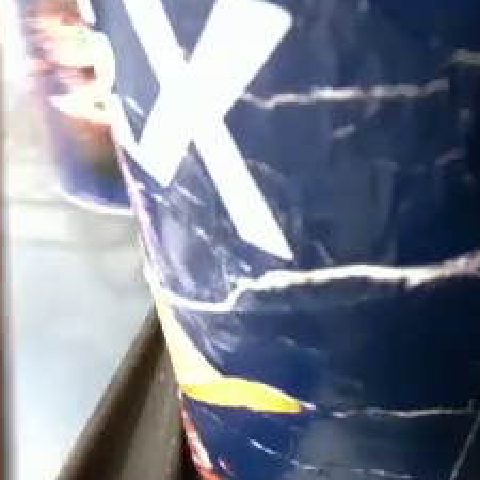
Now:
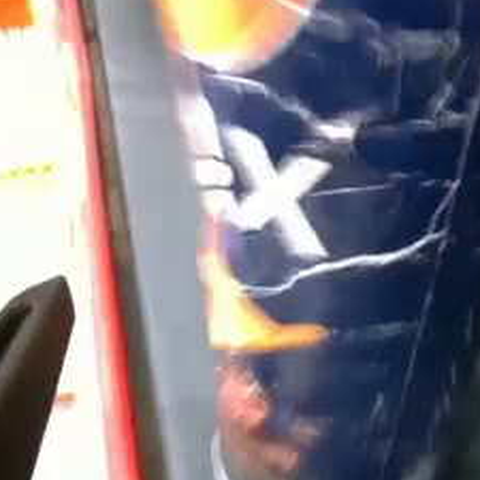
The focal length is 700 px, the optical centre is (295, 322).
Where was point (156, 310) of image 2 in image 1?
[33, 442]
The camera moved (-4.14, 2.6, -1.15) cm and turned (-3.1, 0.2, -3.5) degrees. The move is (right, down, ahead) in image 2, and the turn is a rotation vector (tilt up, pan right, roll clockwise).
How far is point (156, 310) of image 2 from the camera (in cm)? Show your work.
In image 1: (33, 442)
Lens distortion: small
Without the rotation = (33, 442) rotated by (3.1, -0.2, 3.5) degrees = (26, 387)
Shift in x = 26 − 156 = -130 px
Pixels from centre = 26 − 295 = -269 px
Depth = (focal length × move right − pixels from centre × move ahead) ÷ shift = (700 × (-4.14) − (-269) × (-1.15)) ÷ (-130) = (-2898 − 309.35) ÷ (-130) = -3207.35 ÷ (-130) = 24.7 cm
